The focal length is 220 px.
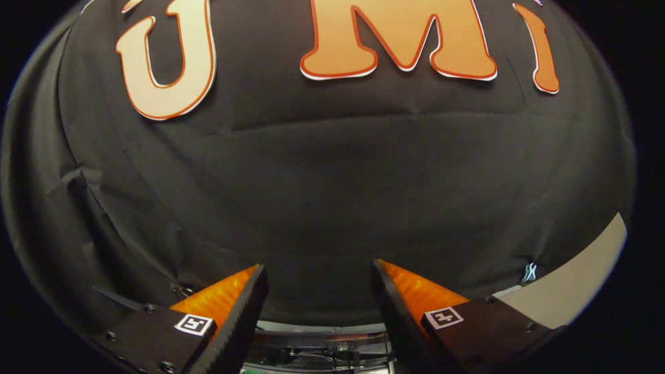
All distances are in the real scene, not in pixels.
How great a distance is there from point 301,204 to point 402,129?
0.272 m

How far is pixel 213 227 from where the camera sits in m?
0.549

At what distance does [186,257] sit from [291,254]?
0.445 metres

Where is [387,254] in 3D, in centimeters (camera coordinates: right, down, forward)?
(15.3, 21.4, 57.2)

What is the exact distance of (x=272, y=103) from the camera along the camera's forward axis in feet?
1.143

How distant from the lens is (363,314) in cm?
76.7

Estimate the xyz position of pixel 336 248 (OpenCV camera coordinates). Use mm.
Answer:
(11, 183, 558)

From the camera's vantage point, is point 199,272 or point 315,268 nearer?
point 315,268

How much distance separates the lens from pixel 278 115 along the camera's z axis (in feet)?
1.185

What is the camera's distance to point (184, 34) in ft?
0.826

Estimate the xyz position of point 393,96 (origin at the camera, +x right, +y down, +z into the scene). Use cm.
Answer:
(10.7, -17.6, 33.9)

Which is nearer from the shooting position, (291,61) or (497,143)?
(291,61)

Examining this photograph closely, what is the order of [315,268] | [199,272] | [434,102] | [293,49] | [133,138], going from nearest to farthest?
[293,49]
[434,102]
[133,138]
[315,268]
[199,272]

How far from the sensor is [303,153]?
1.324 feet

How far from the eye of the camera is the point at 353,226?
510 mm

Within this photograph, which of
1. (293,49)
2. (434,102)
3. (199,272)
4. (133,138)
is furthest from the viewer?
(199,272)

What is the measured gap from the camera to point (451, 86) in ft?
1.056

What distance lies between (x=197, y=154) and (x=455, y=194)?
0.593 metres

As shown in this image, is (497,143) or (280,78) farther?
(497,143)

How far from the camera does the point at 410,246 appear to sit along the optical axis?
1.819 ft

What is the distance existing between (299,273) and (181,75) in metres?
0.679

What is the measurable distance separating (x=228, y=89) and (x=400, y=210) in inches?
17.99

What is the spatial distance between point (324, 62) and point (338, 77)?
0.121 feet
